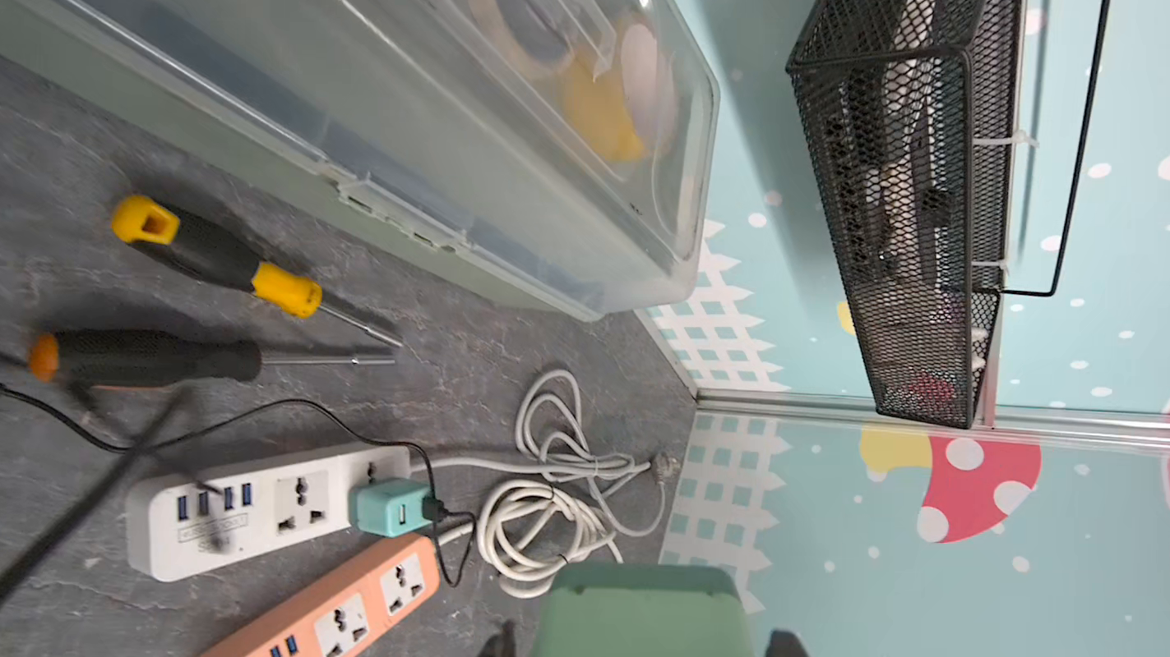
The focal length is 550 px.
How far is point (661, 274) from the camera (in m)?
0.41
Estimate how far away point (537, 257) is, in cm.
38.1
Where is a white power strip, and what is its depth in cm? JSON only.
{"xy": [272, 504], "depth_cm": 33.9}
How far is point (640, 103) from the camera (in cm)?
34.9
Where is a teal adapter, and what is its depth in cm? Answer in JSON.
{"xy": [387, 504], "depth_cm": 36.0}
